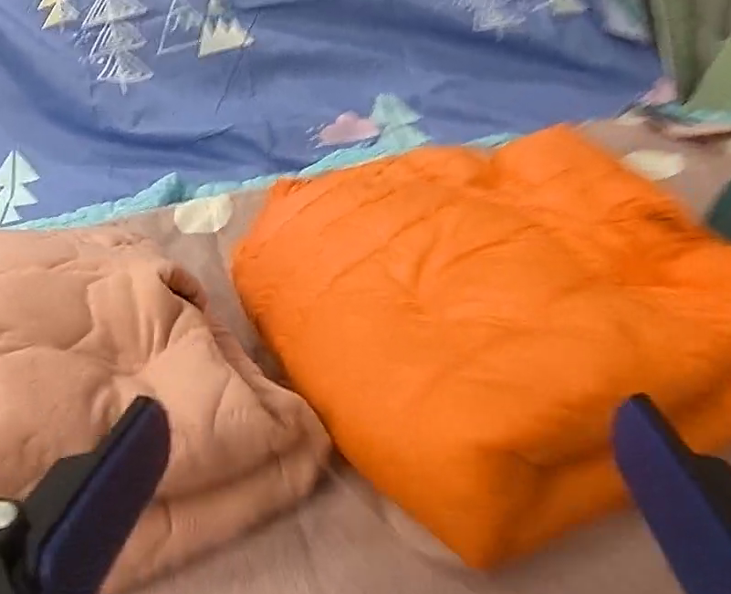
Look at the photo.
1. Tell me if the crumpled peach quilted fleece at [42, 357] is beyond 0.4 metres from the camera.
no
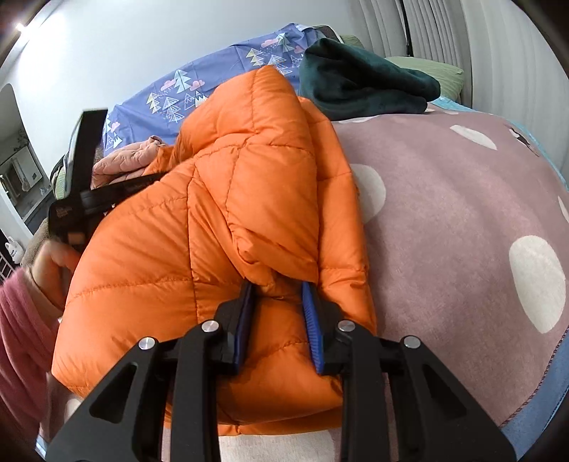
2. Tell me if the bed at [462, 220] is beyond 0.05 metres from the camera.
yes
